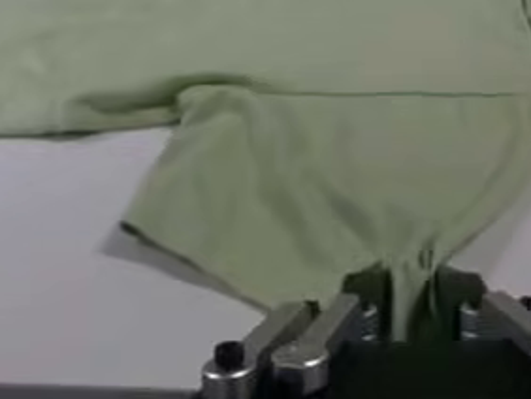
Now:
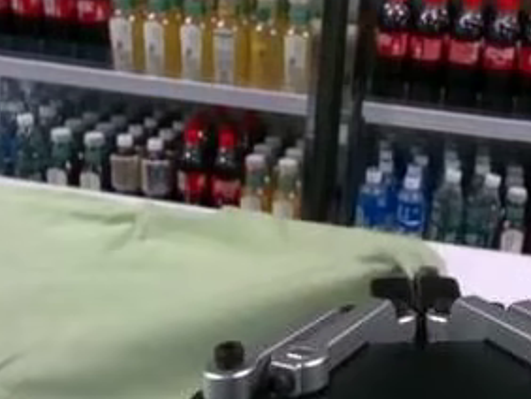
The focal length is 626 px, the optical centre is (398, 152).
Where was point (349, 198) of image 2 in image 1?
out of view
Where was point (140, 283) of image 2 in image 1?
out of view
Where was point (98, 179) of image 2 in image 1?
out of view
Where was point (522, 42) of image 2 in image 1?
out of view
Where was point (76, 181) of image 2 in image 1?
out of view
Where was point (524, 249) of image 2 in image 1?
out of view
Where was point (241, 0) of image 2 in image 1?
out of view
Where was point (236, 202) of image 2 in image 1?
out of view
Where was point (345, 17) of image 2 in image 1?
out of view
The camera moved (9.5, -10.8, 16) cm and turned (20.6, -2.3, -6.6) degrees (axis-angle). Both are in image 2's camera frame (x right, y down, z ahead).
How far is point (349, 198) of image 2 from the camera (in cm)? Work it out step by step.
Match in image 1: out of view, so can't triangulate
Estimated depth ≈ 130.1 cm
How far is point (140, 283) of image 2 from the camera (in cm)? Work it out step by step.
Match in image 1: out of view, so can't triangulate
Estimated depth ≈ 44.2 cm
